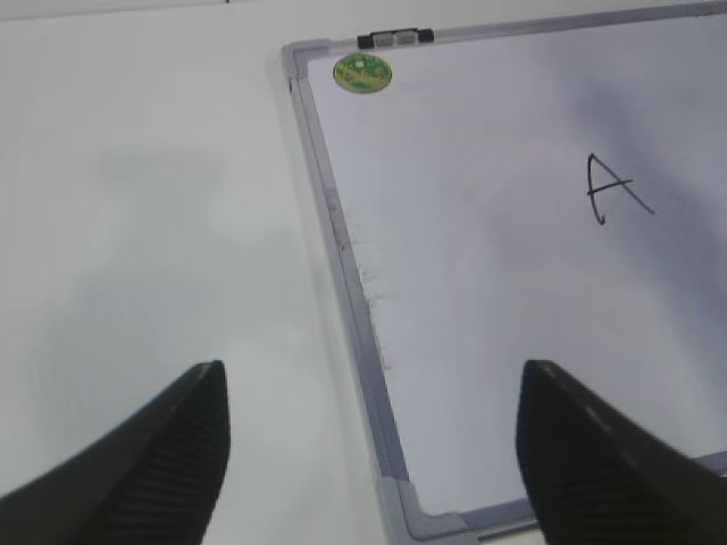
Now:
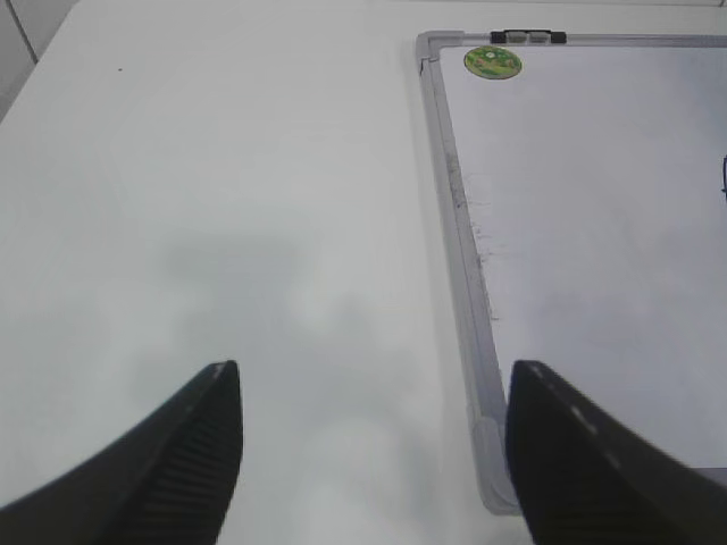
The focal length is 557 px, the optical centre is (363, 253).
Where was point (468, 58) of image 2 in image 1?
[337, 70]
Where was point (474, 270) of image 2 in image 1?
[364, 318]
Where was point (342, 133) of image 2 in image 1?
[216, 177]
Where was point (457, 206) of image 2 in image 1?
[341, 248]
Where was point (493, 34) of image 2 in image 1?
[360, 39]
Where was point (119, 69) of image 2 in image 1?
out of view
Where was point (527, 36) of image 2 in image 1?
[394, 38]
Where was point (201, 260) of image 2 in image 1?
[82, 355]
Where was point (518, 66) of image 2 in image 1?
[388, 74]
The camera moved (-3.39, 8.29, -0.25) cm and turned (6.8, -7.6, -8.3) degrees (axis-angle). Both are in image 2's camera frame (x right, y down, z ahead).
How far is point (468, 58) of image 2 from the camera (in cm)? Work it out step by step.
Match in image 1: (337, 70)
Lens distortion: small
Without the rotation = (337, 70) rotated by (-6.8, 7.6, 8.3) degrees = (432, 143)
Parallax in y = 143 - 58 = 85 px
Pixels from centre = 143 - 253 = -110 px
Depth = (focal length × move down - pixels from centre × move ahead) / parallax = (557 × 8.29 - (-110) × (-0.25)) / 85 = (4617.53 - 27.5) / 85 = 4590.03 / 85 = 54.0 cm
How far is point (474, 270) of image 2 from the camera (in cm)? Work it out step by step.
Match in image 1: (364, 318)
Lens distortion: small
Without the rotation = (364, 318) rotated by (-6.8, 7.6, 8.3) degrees = (424, 392)
Parallax in y = 392 - 270 = 122 px
Pixels from centre = 392 - 253 = 139 px
Depth = (focal length × move down - pixels from centre × move ahead) / parallax = (557 × 8.29 - 139 × (-0.25)) / 122 = (4617.53 - (-34.75)) / 122 = 4652.28 / 122 = 38.1 cm
